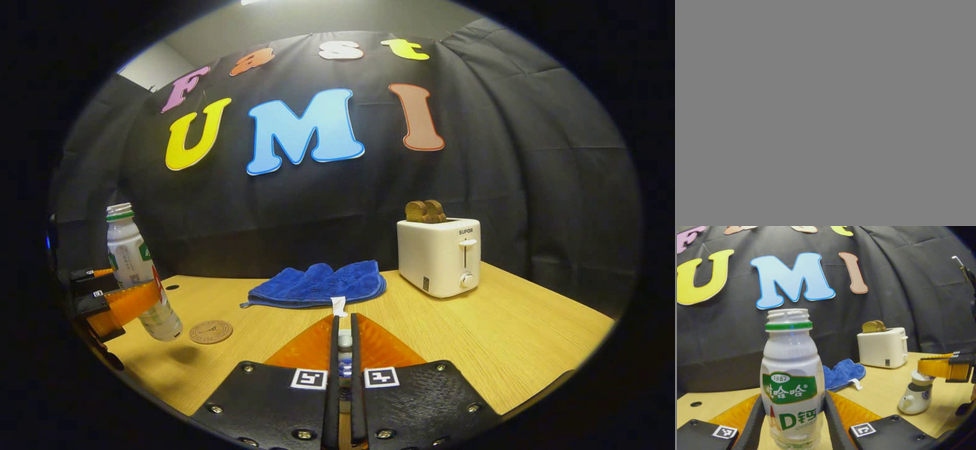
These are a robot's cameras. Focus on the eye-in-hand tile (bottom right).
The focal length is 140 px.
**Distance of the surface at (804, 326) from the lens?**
10.3 cm

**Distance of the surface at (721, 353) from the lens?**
44.4 cm

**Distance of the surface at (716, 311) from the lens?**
43.8 cm

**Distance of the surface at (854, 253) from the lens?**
74.5 cm

